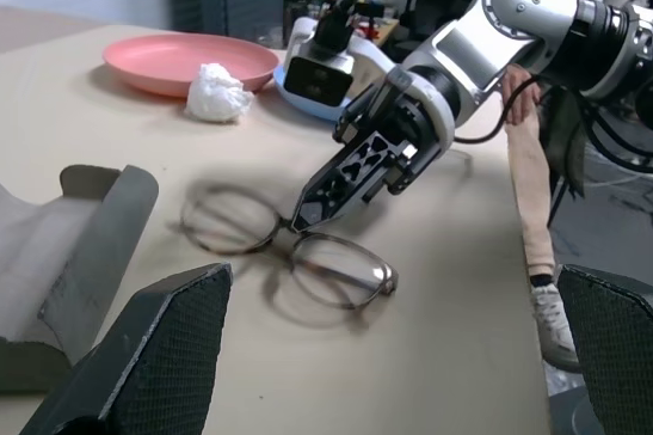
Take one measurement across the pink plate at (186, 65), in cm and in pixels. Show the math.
True size ≈ 18.8 cm
Opposite edges: (110, 65), (276, 65)
Apparent size = 276 - 110 = 166 px
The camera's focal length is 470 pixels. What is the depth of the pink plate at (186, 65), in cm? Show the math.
Distance from the camera = focal length × true size / apparent size = 470 × 18.8 / 166 = 53.2 cm
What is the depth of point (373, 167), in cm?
28.3
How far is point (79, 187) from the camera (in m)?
0.305
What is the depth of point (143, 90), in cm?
51.3
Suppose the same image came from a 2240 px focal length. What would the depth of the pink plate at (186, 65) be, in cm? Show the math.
Distance from the camera = focal length × true size / apparent size = 2240 × 18.8 / 166 = 253.7 cm
